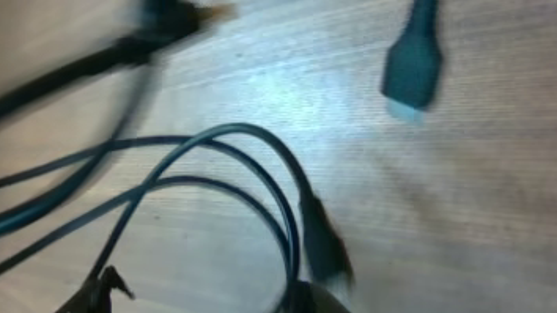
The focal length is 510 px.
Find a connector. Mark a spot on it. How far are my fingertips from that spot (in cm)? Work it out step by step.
Where the fingertips would meet: pixel (206, 306), depth ≈ 9.5 cm
Connector: pixel (413, 69), depth ≈ 29.6 cm
Ahead = object depth − fingertip depth = 29.6 − 9.5 = 20.1 cm
Right of the fingertips ≈ 12.0 cm
Down from the fingertips ≈ -6.3 cm
Total distance = √(ahead² + right² + down²) = √(20.1² + 12.0² + (-6.3)²) = 24.2 cm
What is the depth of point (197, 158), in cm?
41.8
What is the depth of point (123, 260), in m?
0.475
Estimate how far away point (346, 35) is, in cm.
33.0
